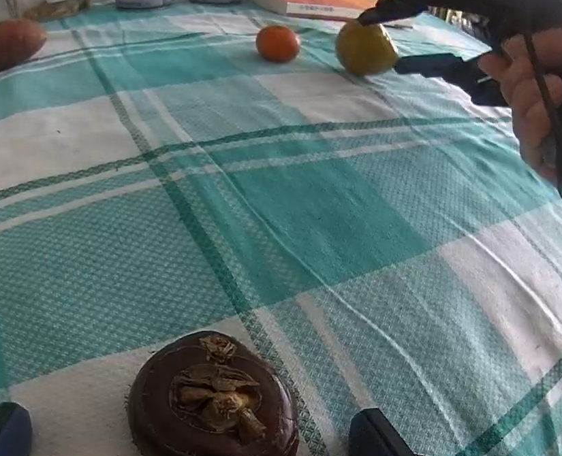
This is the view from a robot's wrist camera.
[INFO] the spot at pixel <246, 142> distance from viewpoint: 214 mm
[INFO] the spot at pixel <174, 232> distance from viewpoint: 158 mm
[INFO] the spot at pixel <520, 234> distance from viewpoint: 213 mm
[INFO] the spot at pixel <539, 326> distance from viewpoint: 164 mm
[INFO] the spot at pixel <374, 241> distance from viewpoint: 177 mm
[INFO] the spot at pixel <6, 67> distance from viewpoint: 256 mm
